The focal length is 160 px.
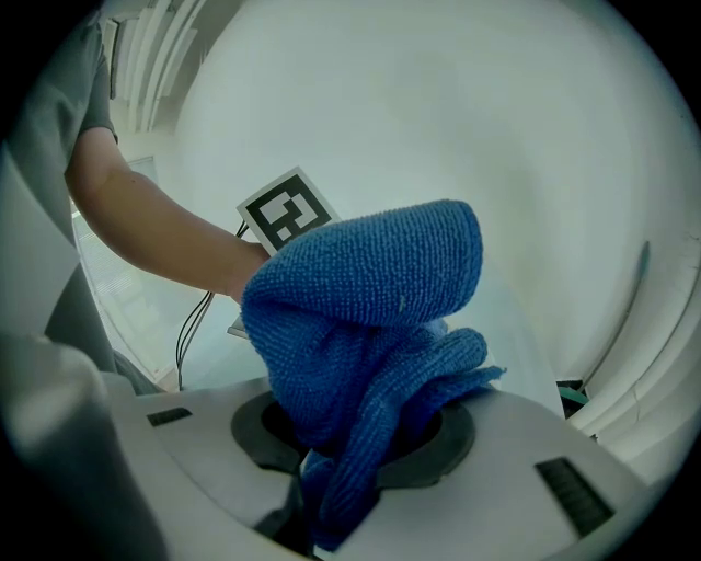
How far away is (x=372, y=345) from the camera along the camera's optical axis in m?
0.07

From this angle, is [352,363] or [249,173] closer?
[352,363]

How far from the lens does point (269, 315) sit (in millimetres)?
58

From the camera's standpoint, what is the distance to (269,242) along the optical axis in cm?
12.3

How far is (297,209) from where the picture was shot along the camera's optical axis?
0.13m

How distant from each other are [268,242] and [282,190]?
47 millimetres

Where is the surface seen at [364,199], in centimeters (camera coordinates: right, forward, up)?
(4.4, 54.6, 27.7)

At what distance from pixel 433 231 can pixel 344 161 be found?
2.000 ft

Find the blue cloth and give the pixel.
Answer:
(360, 328)

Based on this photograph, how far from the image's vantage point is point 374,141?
434 mm

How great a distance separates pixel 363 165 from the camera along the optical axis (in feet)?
1.60

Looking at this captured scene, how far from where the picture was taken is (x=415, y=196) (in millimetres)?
463

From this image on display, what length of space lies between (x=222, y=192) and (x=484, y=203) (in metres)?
1.03

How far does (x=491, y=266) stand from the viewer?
0.43 meters

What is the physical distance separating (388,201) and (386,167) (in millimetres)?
109

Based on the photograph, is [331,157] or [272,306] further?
[331,157]

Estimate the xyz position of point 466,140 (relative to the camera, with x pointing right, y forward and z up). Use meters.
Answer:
(0.312, 0.317, 0.377)
